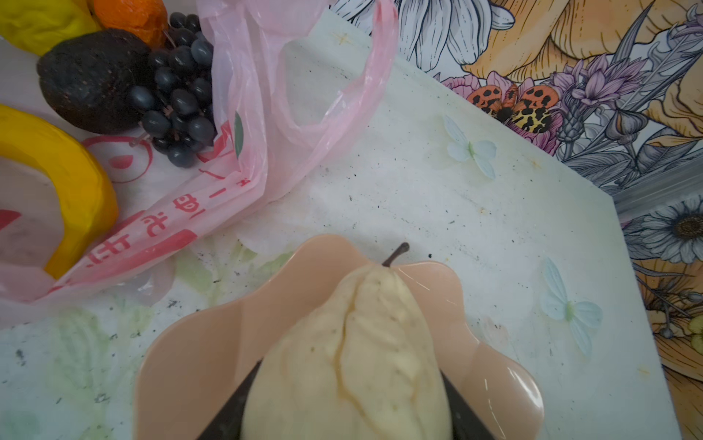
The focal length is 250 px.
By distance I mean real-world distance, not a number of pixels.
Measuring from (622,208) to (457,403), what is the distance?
682 millimetres

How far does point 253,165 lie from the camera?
17.3 centimetres

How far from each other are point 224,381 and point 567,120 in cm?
60.0

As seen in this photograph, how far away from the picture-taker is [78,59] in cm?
17.2

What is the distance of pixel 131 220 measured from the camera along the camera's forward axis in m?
0.189

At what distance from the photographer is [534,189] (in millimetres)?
398

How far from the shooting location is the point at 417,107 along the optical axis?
37.6cm

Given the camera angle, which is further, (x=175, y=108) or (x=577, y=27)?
(x=577, y=27)

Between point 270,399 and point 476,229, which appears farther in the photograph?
point 476,229

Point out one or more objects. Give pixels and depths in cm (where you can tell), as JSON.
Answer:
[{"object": "cream pear", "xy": [353, 334]}, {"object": "peach scalloped plate", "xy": [198, 343], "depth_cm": 12.6}]

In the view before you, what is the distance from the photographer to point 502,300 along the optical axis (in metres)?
0.285

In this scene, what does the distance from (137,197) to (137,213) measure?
0.042ft

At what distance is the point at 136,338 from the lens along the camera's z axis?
164 mm

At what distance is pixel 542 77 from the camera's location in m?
0.392

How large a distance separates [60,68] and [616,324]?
2.071ft

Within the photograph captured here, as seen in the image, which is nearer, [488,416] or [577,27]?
[488,416]

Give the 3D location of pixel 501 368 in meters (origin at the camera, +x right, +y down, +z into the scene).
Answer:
(0.115, 0.092, 0.179)

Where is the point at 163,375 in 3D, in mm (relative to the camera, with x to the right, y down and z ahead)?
(-84, 61, 114)
